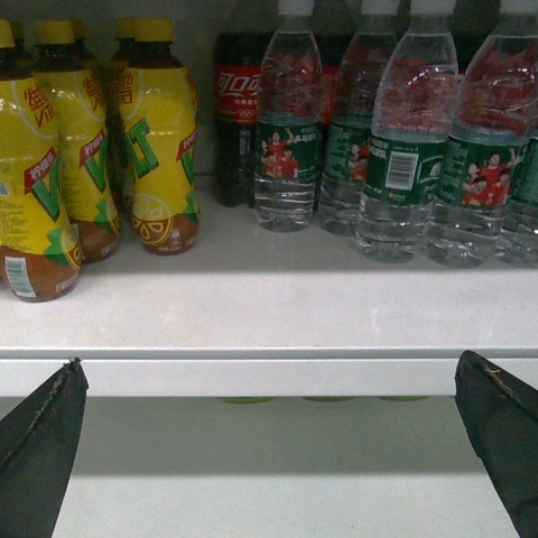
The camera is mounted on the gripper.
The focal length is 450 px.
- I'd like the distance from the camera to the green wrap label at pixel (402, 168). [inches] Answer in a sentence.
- From where the picture was taken, the green wrap label at pixel (402, 168) is about 15.1 inches away.
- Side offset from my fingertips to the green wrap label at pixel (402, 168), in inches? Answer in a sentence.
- The side-to-side move that centers the gripper on the green wrap label at pixel (402, 168) is 5.5 inches right.
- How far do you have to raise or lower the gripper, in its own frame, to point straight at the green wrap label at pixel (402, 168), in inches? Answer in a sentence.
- The up/down offset of the green wrap label at pixel (402, 168) from the tool axis, in the end effector's frame, is 1.7 inches down.
